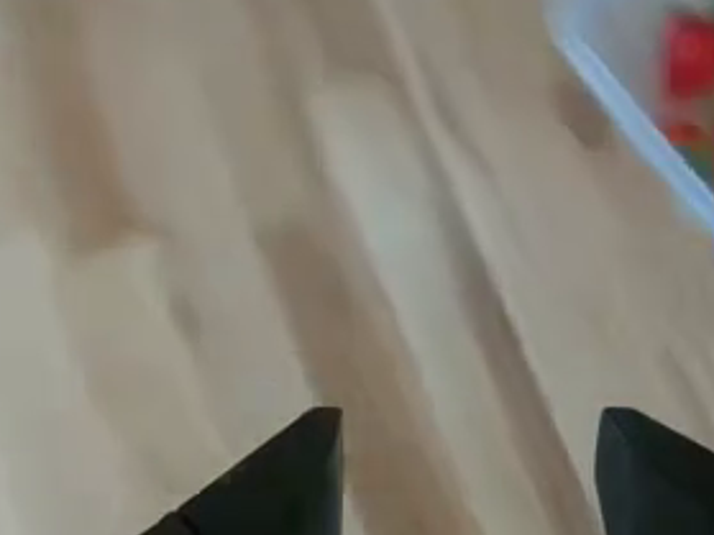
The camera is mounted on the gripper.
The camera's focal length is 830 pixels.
1. Compute the depth of the spot at pixel (x=198, y=249) in camera coordinates. A rough figure will do. Spell it out.
thirty-seven centimetres
2. Estimate the camera's range to the spot at pixel (x=515, y=328). A rough figure will do. Spell it out.
thirty-four centimetres
3. The spot at pixel (x=487, y=1) is how far from the camera? A rough figure will do. Spell it out.
thirty-seven centimetres
4. Distance of the spot at pixel (x=484, y=34) from the lens? A rough figure will do. Spell it out.
thirty-seven centimetres
5. I need the actual distance from the spot at pixel (x=200, y=124) to the spot at pixel (x=287, y=37), not the on-screen one. A rough figure will do. Spell it out.
six centimetres
6. the spot at pixel (x=287, y=37) further than 82 centimetres from cam
no
7. Give me the range from the camera to the spot at pixel (x=607, y=88). A rough figure will do. Spell it out.
thirty-six centimetres
